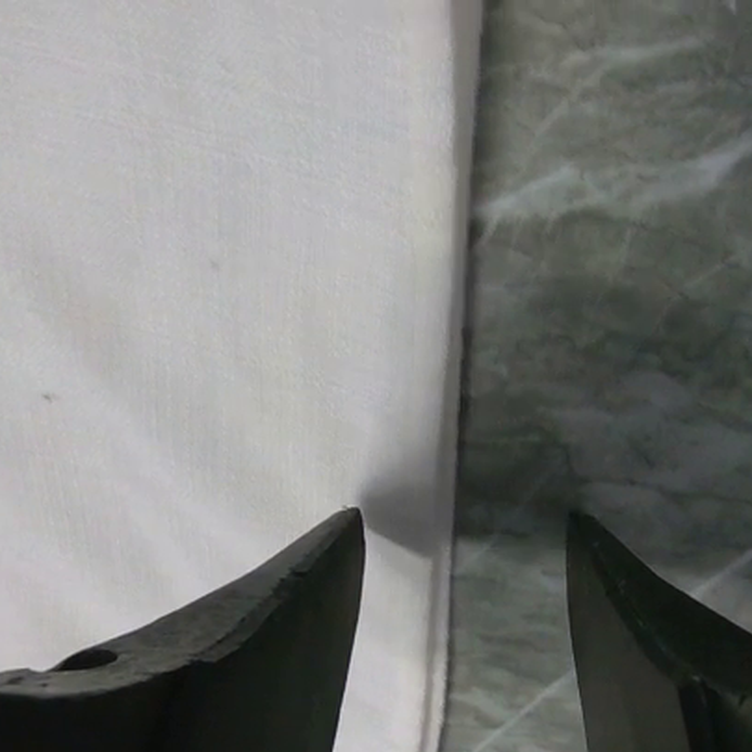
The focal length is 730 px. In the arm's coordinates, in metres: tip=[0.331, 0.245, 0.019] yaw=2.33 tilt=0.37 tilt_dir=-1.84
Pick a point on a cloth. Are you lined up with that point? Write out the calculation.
Cloth: at (173, 223)
Going straight down, the gripper lands at: (468, 515)
Error right in the picture ≈ -0.052 m
Error up in the picture ≈ 0.059 m
Picture right, in the arm's axes = (cos(yaw), sin(yaw)) = (cos(2.33), sin(2.33)) = (-0.688, 0.725)
Picture up, in the arm's axes = (-sin(yaw), cos(yaw)) = (-0.725, -0.688)
Move = error right * picture right + error up * picture up = -0.052 * (-0.688, 0.725) + 0.059 * (-0.725, -0.688) = (-0.007, -0.078) m
Goal = tip + move = (0.331, 0.245) + (-0.007, -0.078) = (0.324, 0.167) m
Length of the move = sqrt((-0.007)^2 + (-0.078)^2) = 0.078 m
Lined up (within 0.02 m)? 0.078 >= 0.02, so no
